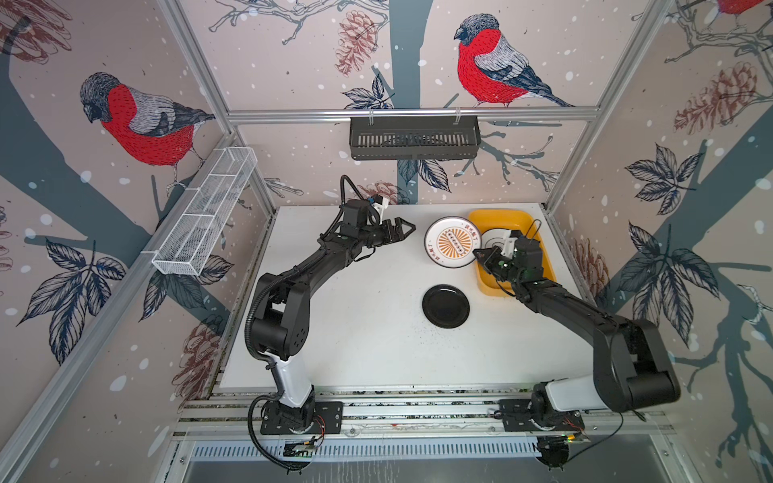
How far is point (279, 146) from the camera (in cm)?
105.5
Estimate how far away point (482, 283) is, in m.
0.918
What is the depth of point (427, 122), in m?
0.936
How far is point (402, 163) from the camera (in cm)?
111.9
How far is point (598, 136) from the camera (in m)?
0.981
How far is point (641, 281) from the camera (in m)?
0.797
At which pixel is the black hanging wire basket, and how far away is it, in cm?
(376, 138), 107.8 cm
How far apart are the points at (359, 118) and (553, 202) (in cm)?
86.0
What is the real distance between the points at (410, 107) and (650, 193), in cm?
71.4
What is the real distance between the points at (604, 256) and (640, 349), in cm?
55.4
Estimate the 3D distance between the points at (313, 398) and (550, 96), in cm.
109.1
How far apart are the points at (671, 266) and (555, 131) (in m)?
0.537
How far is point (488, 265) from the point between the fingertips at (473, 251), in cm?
10.5
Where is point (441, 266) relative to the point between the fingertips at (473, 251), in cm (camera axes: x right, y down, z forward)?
-10.2, 4.6, -0.8
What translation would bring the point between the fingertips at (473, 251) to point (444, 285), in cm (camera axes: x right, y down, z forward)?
-7.6, 12.1, 9.1
